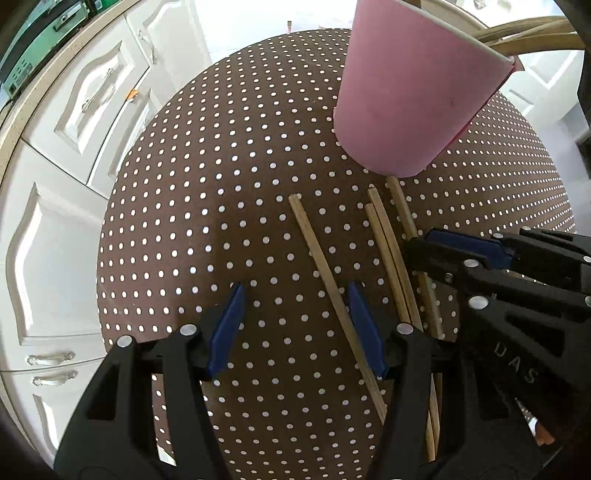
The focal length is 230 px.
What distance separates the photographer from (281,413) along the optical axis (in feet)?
0.325

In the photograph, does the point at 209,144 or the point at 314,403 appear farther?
the point at 209,144

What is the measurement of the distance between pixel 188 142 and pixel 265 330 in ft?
0.455

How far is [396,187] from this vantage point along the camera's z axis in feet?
0.445

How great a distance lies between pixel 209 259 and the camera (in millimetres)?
124

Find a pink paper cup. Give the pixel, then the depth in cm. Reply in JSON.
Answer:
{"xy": [413, 92], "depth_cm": 7.5}

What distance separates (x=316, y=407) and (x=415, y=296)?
0.088 metres

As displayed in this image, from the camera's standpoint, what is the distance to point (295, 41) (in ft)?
0.609

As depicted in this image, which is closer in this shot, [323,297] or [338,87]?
[323,297]

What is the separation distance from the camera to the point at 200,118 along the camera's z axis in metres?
0.153

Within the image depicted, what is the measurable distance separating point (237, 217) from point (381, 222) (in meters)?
0.084

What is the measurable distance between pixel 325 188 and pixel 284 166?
0.095ft

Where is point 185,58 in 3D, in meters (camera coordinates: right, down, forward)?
(-0.410, -0.627, 0.587)

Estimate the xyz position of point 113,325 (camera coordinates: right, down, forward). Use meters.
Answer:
(-0.128, 0.068, 0.109)

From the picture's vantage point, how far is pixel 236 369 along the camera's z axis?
10.7 centimetres

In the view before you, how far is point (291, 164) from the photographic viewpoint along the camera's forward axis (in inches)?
5.57

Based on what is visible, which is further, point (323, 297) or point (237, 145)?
point (237, 145)

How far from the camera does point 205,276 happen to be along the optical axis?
12.1 cm

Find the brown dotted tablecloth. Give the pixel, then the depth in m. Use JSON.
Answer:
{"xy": [221, 206], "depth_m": 0.133}
